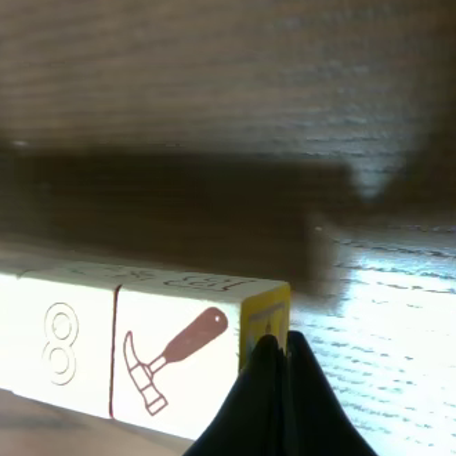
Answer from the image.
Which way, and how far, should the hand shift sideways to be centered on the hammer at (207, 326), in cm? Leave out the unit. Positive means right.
-1.2
